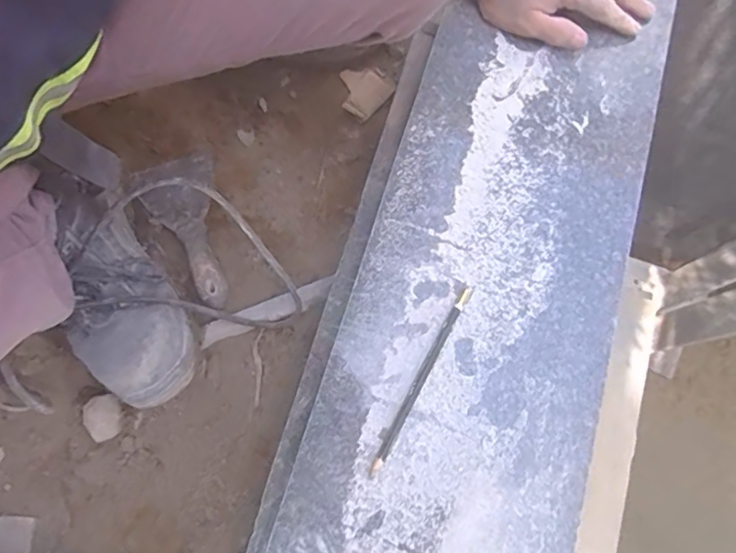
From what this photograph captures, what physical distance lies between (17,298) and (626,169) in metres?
0.493

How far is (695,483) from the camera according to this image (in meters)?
1.400

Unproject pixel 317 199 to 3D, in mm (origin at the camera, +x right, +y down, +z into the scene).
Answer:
(-61, -93, 630)

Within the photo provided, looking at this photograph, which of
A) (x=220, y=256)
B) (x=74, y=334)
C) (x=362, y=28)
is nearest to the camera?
(x=362, y=28)

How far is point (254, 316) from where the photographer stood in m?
0.544

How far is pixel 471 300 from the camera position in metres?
0.427

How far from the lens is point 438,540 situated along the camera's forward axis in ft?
1.243

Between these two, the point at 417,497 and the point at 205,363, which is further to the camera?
the point at 205,363

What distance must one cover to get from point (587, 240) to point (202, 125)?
0.483m

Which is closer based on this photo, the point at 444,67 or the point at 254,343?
the point at 444,67

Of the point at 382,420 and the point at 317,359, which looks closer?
the point at 382,420

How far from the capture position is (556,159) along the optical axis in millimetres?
464

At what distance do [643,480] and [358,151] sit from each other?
4.173 feet

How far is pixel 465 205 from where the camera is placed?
45.2 cm

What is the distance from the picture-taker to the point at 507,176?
460 millimetres

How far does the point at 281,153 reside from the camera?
64.9 centimetres

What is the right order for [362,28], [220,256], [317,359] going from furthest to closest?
[220,256] > [317,359] > [362,28]

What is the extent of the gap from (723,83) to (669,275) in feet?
2.501

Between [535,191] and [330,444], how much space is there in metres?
0.275

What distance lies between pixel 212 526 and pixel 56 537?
6.40 inches

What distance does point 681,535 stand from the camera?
4.420 ft

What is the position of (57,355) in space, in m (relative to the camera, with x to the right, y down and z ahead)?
(-0.332, 0.085, 0.553)

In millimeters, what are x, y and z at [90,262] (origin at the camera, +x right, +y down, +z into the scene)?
(-260, -13, 484)
